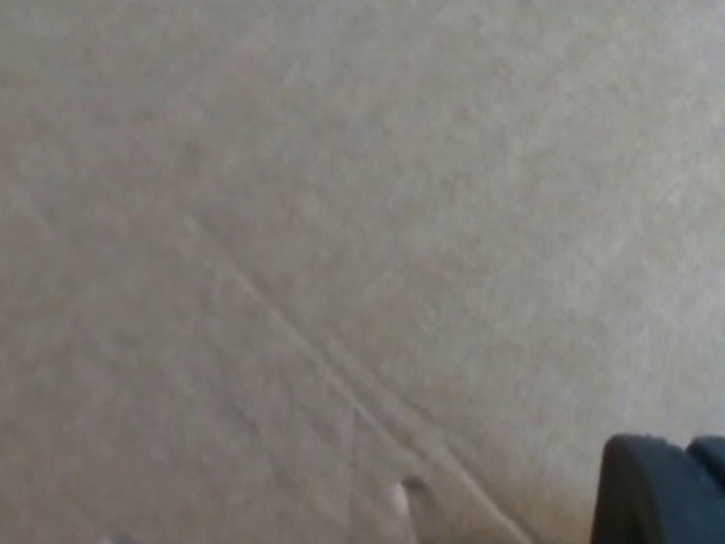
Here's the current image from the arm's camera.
From where this photo was taken, how far away is pixel [388, 518]? 103 mm.
How much distance separates the camera from pixel [634, 533]? 99 mm.
Pixel [352, 78] — depth? 132 mm.
Order pixel [514, 419] and pixel [545, 56] by distance to the camera: which is closest? Pixel [514, 419].
I'm wondering how far pixel [634, 533] is from pixel [545, 56]. 69 mm.
